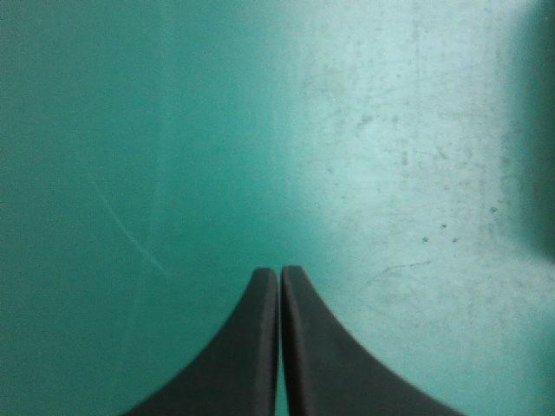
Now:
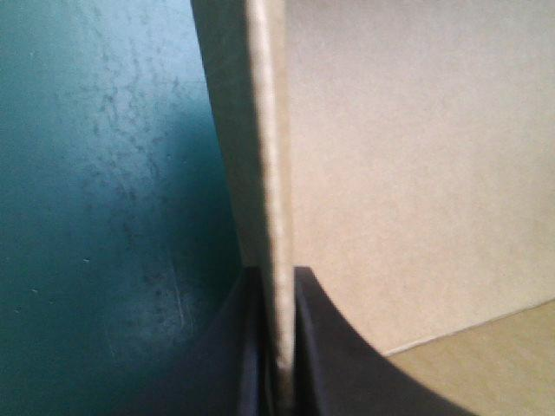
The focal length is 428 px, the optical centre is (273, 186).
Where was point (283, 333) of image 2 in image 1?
moved
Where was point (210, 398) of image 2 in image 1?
on the gripper
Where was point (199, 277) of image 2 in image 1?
out of view
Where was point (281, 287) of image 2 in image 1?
moved
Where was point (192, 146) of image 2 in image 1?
out of view
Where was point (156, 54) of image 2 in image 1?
out of view
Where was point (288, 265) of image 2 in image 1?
moved
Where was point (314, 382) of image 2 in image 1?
on the gripper
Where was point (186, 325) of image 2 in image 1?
out of view
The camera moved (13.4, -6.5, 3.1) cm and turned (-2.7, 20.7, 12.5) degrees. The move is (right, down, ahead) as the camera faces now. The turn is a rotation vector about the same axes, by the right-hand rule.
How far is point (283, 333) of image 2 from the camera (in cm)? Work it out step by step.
Same point in image 1: it moved, so can't triangulate
Depth ≈ 8.8 cm
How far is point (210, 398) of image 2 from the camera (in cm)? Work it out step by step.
Same point in image 1: it moves with the camera, so can't triangulate
Depth ≈ 6.2 cm
